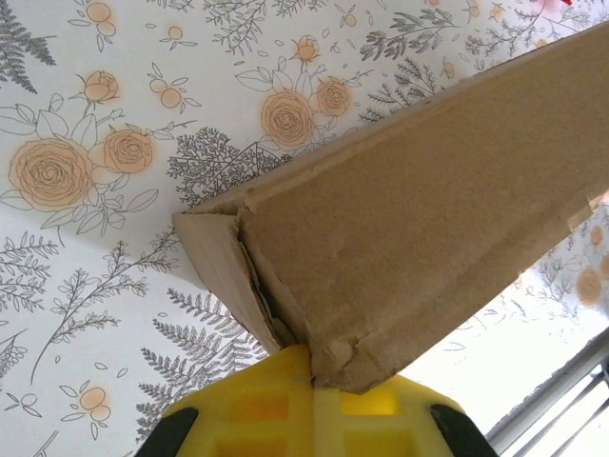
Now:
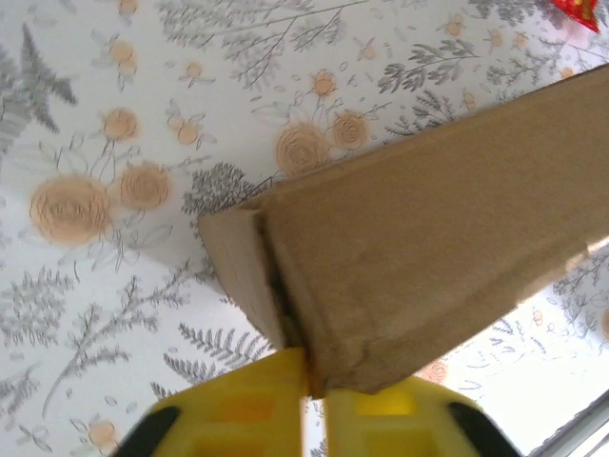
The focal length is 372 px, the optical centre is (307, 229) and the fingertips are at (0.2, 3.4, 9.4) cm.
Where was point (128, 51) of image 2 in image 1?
[107, 11]
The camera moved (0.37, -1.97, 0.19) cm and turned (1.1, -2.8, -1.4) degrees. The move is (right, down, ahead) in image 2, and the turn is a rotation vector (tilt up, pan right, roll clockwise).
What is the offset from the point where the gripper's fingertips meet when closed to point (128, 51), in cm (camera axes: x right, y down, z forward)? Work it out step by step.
Same point in image 1: (107, 11)
Lens distortion: small
With the camera's turn undone = (107, 11) rotated by (-1.1, 2.8, 1.4) degrees = (137, 21)
Disparity in y = 21 - 51 = -30 px
Pixels from centre = 21 - 229 = -208 px
Depth = (focal length * move down - pixels from centre * move ahead) / disparity = (372 * (-1.97) - (-208) * 0.19) / (-30) = (-732.84 - (-39.52)) / (-30) = -693.32 / (-30) = 23.1 cm
Right of the camera: about -11.3 cm
Down from the camera: about -11.1 cm
From the fingertips = (right, down, depth) - fingertips = (-11.3, -11.1, 23.1) - (0.2, 3.4, 9.4) = (-11.5, -14.5, 13.7) cm
Would the fingertips close on that exact spot? no
